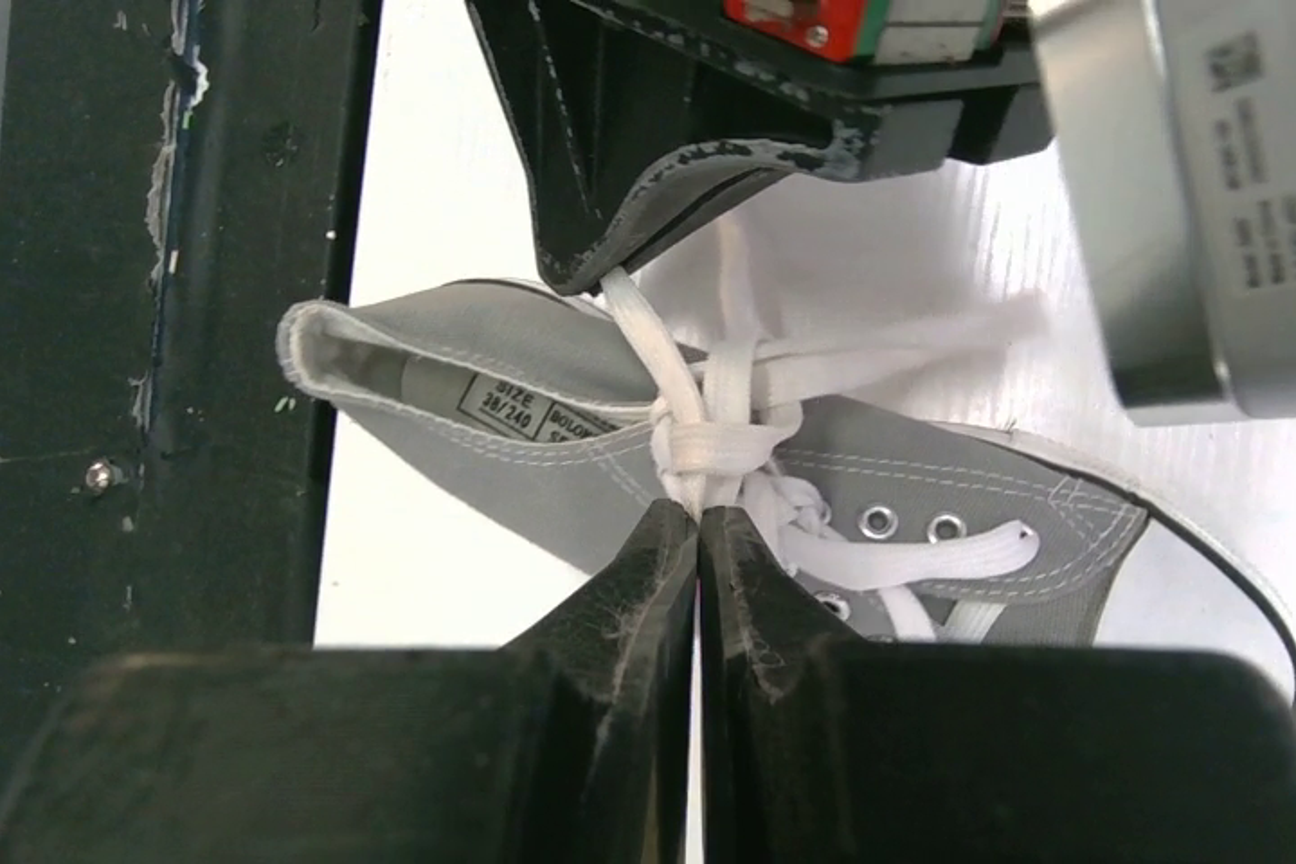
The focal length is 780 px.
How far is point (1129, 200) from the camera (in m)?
0.070
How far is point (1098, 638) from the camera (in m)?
0.175
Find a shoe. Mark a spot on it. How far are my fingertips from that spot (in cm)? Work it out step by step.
Where the fingertips would meet: at (697, 524), depth ≈ 14.9 cm
Shoe: at (533, 395), depth ≈ 18.6 cm
Forward = object depth - fingertip depth = 18.6 - 14.9 = 3.7 cm
Right of the fingertips ≈ -4.0 cm
Down from the fingertips ≈ -2.6 cm
Distance = sqrt(forward^2 + right^2 + down^2) = sqrt(3.7^2 + (-4.0)^2 + (-2.6)^2) = 6.0 cm
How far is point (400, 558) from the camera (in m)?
0.252
